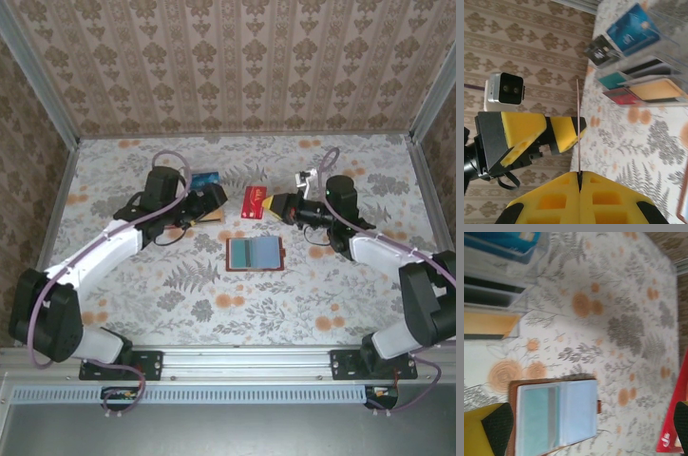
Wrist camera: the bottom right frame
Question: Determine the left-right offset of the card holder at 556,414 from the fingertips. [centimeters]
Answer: 5.1 centimeters to the left

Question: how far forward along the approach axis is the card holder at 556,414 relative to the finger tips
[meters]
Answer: 0.122 meters

